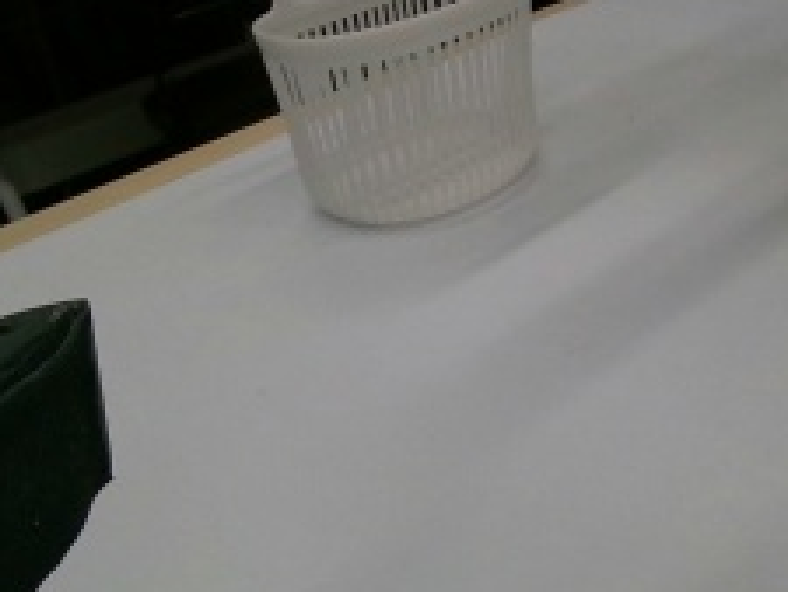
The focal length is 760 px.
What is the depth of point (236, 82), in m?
1.378
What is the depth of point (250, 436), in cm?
26.1
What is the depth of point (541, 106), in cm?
47.5
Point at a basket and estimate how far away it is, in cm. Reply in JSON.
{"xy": [397, 54], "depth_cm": 31.8}
